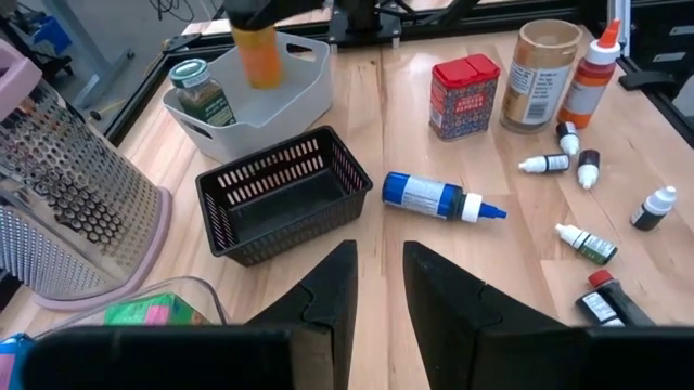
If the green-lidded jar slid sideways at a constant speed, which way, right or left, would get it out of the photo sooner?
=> left
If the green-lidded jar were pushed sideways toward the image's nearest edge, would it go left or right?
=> left
